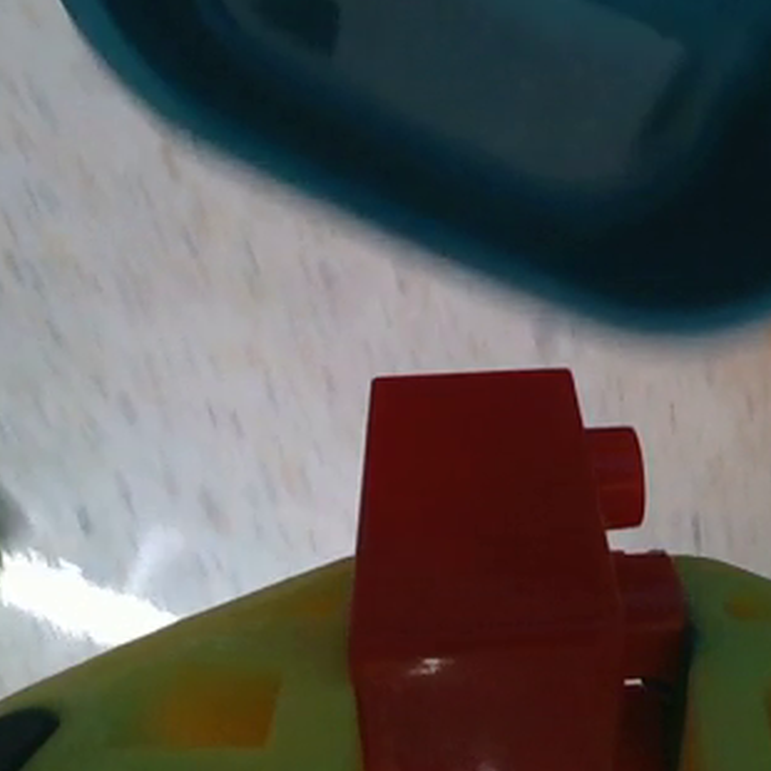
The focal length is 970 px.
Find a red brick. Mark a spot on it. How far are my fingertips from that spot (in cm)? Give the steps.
Where the fingertips would meet: at (527, 613), depth ~ 9.3 cm
Red brick: at (486, 583), depth ~ 7.2 cm
Ahead = object depth - fingertip depth = 7.2 - 9.3 = -2.1 cm
Right of the fingertips ~ -0.3 cm
Down from the fingertips ~ -1.0 cm
Total distance = sqrt(ahead**2 + right**2 + down**2) = sqrt((-2.1)**2 + (-0.3)**2 + (-1.0)**2) = 2.3 cm
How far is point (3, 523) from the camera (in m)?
0.22
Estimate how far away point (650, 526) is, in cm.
26.1
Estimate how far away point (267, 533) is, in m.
0.23
